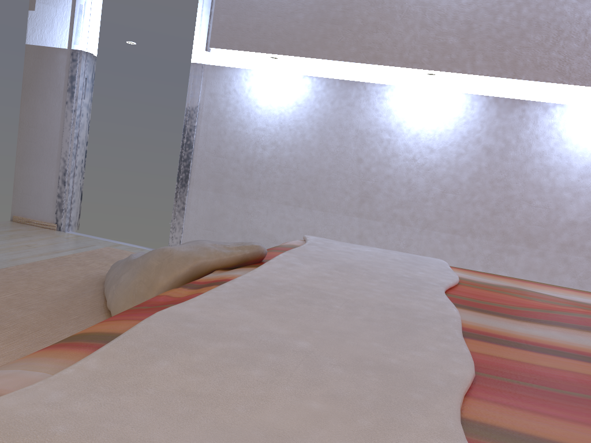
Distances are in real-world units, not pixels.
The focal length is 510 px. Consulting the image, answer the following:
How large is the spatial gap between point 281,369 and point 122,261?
1074 mm

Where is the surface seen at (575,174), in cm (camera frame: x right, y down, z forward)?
(157, -26, 288)

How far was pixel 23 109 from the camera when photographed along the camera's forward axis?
3.77 metres

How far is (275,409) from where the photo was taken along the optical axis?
1.83ft

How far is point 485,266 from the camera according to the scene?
3.04 metres

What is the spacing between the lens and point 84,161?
3.87 metres

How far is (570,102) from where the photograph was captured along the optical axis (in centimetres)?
286

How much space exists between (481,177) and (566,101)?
61 cm

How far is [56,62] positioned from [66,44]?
145mm

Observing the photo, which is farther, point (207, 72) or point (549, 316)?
point (207, 72)

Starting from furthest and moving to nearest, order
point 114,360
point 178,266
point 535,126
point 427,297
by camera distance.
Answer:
point 535,126
point 178,266
point 427,297
point 114,360

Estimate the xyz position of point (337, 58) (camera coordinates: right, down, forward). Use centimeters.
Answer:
(24, -94, 294)

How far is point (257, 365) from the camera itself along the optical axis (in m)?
0.66

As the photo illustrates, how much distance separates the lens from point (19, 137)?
12.5ft

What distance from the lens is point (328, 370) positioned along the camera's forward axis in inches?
26.6

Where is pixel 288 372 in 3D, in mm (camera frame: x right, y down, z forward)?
(-8, 193, 651)

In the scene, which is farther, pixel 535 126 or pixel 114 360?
pixel 535 126

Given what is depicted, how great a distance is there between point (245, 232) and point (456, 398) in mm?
2809

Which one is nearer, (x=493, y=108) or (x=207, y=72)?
(x=493, y=108)

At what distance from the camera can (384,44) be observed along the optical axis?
287 cm

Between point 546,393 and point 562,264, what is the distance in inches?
97.1

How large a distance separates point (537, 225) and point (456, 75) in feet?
3.21

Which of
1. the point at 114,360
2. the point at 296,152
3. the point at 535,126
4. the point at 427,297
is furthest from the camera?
the point at 296,152
